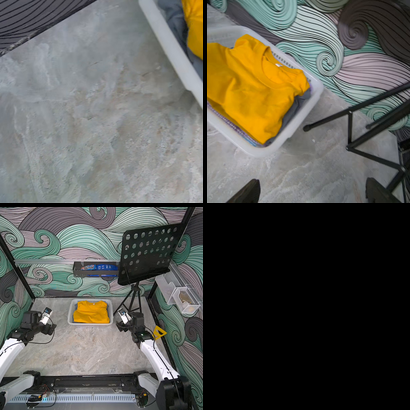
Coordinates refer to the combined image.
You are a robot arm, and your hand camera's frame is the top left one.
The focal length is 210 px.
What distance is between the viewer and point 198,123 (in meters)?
0.288

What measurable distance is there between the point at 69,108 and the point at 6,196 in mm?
168

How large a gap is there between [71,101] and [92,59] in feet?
0.278

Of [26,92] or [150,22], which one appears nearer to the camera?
[150,22]

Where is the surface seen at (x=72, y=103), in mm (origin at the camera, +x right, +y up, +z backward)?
(-49, -5, -388)

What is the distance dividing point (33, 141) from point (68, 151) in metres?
0.072

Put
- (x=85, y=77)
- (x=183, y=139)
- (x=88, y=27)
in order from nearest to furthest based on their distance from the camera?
(x=183, y=139), (x=85, y=77), (x=88, y=27)

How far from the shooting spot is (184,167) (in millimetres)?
270

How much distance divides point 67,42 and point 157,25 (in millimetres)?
242

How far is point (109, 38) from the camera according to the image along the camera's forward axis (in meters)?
0.422

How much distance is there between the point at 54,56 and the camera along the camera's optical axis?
0.454 meters

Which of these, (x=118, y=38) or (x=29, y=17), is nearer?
(x=118, y=38)

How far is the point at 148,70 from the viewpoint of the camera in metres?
0.359

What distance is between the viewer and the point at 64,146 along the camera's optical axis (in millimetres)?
356

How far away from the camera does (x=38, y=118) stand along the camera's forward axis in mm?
401

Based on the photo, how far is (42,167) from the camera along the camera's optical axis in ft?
1.165

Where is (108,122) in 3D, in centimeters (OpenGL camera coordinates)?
(1.3, -3.3, -34.5)
